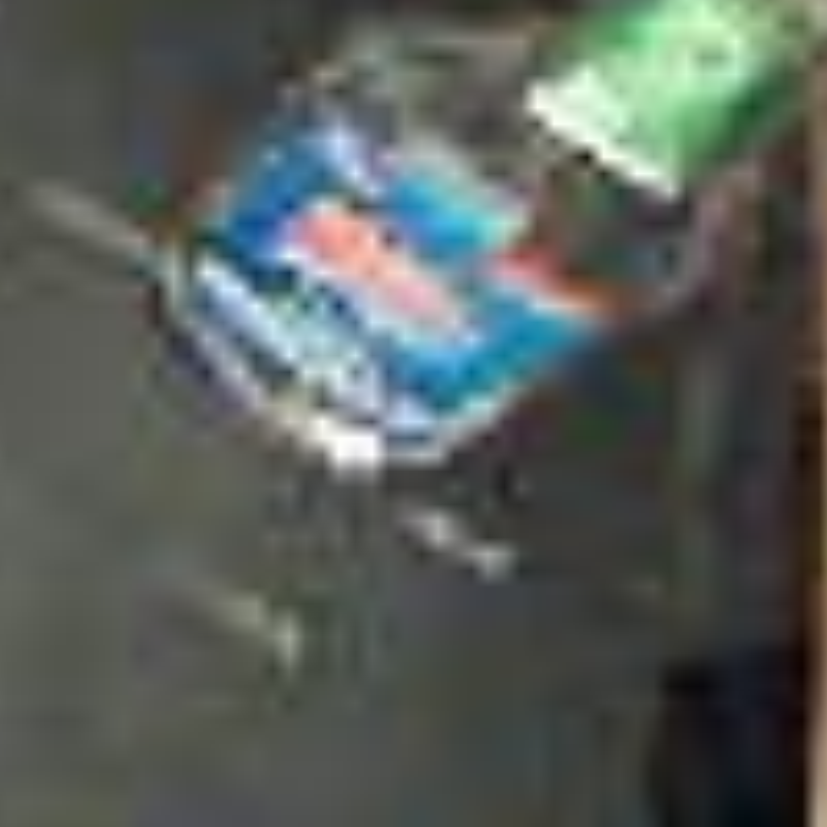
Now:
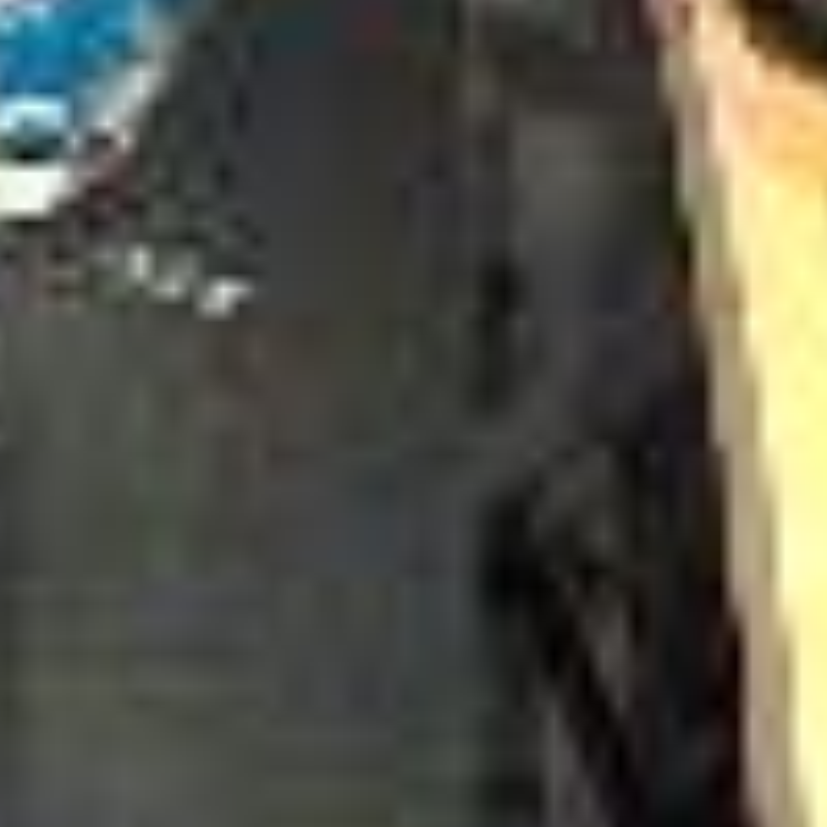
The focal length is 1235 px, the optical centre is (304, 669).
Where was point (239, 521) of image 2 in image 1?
[473, 744]
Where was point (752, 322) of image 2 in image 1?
out of view
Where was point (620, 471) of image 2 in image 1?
[682, 707]
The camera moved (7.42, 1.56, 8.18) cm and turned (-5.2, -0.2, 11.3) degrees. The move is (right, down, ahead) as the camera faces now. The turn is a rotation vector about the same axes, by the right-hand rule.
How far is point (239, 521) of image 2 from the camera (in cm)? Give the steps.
Match in image 1: (473, 744)
Lens distortion: small
Without the rotation = (473, 744) rotated by (5.2, 0.2, -11.3) degrees = (478, 598)
Disparity in x = 478 - 239 = 239 px
Pixels from centre = 478 - 304 = 174 px
Depth = (focal length * move right - pixels from centre * move ahead) / disparity = (1235 * 7.42 - 174 * 8.18) / 239 = (9163.7 - 1423.32) / 239 = 7740.38 / 239 = 32.4 cm
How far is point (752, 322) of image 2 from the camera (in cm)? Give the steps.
Match in image 1: out of view, so can't triangulate
Depth by eye ≈ 47.4 cm
